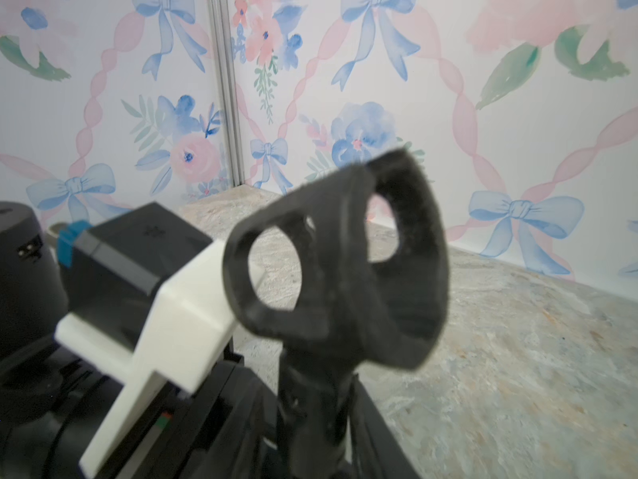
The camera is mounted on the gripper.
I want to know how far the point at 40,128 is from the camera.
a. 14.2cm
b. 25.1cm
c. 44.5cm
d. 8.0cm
c
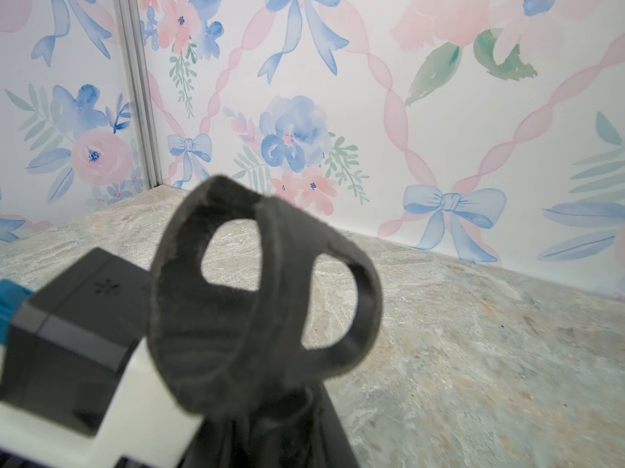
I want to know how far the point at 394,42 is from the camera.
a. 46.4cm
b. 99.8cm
a
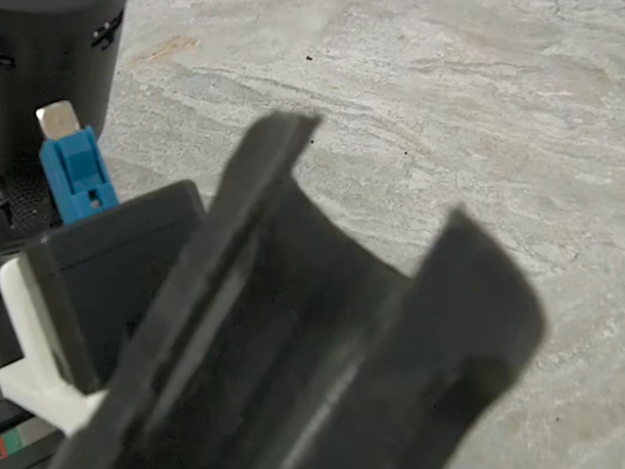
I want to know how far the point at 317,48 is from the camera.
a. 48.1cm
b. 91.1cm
a
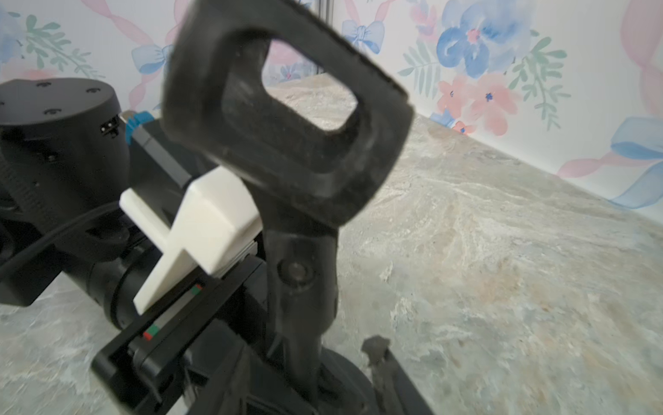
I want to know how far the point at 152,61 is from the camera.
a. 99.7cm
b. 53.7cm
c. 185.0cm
b
